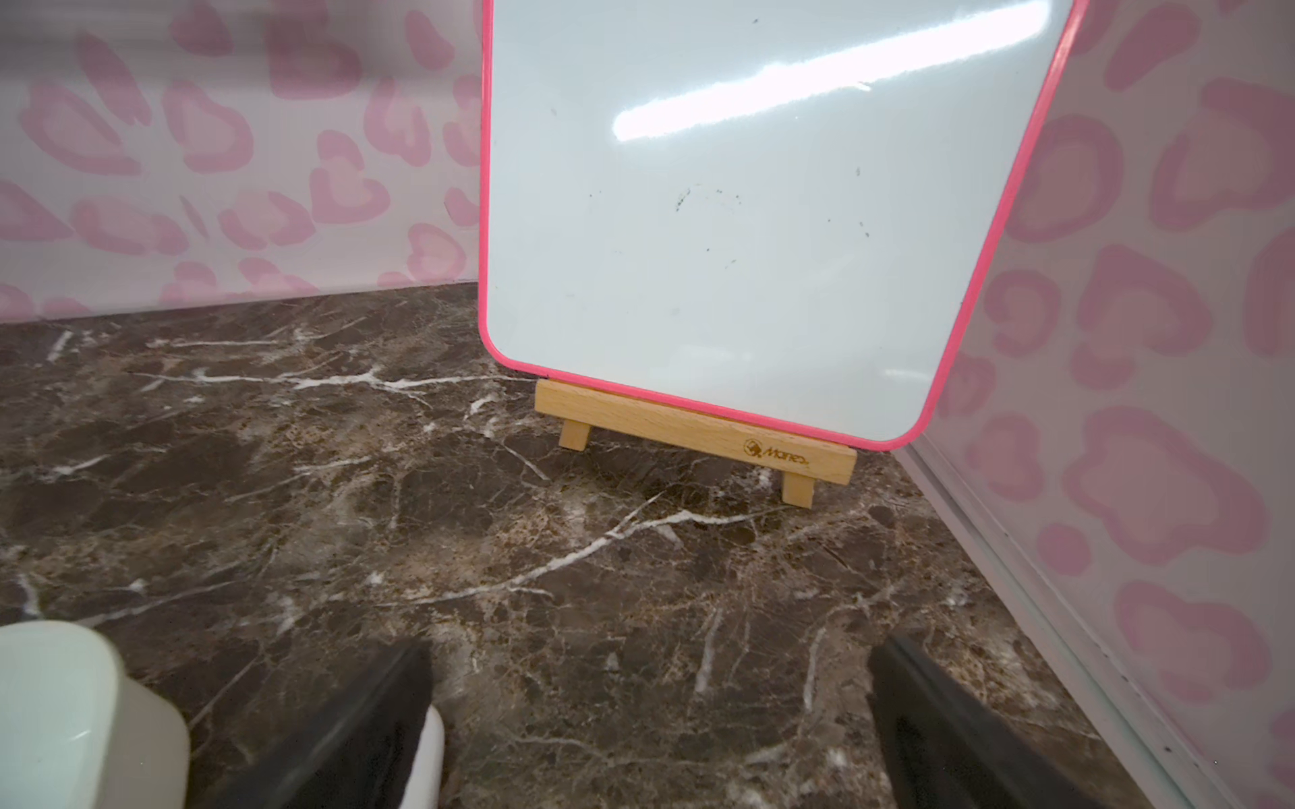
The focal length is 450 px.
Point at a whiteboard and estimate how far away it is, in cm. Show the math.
Location: (736, 210)
Opposite edges: (480, 253), (993, 253)
Size in pixels = 993 − 480 = 513 px
Actual size ≈ 28.1 cm
Distance from the camera = focal length × actual size / size in pixels = 450 × 28.1 / 513 = 24.6 cm
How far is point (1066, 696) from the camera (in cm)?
23.2
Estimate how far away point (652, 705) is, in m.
0.220
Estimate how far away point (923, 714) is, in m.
0.077
